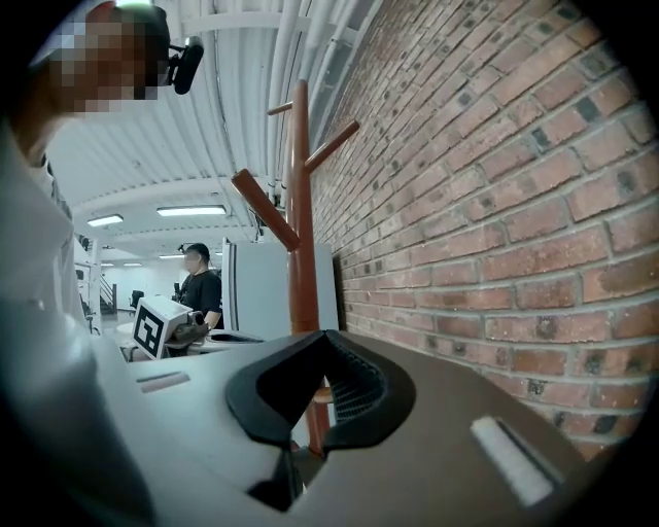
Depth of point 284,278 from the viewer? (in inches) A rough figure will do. 28 in
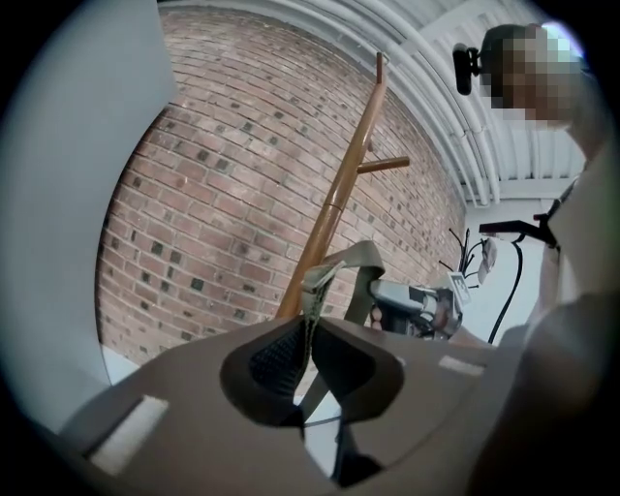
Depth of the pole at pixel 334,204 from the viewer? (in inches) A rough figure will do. 8 in
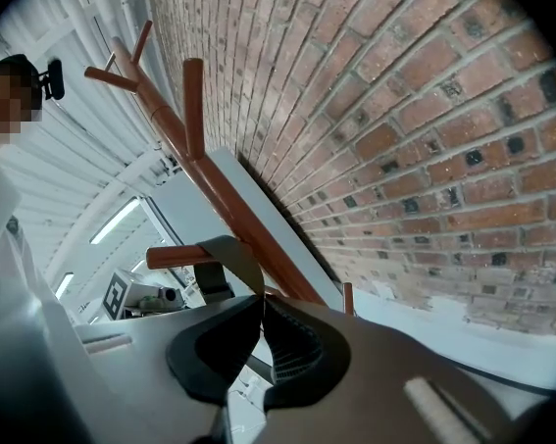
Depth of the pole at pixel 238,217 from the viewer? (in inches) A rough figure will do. 5 in
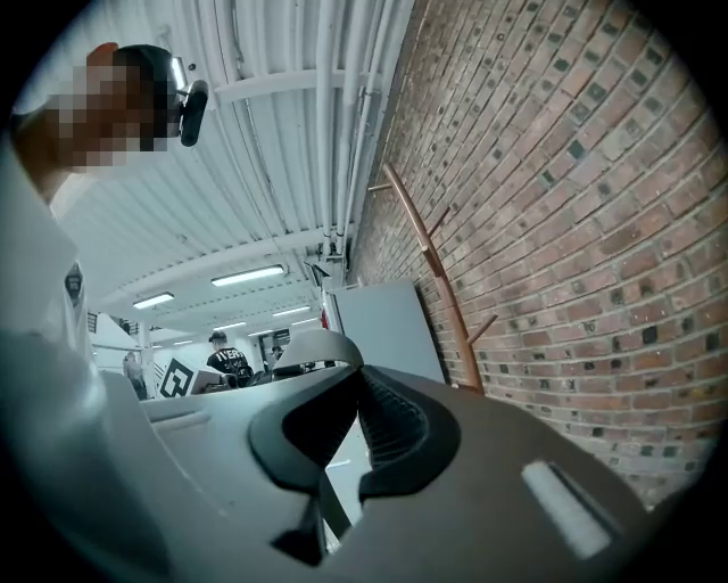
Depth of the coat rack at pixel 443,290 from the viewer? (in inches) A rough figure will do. 15 in
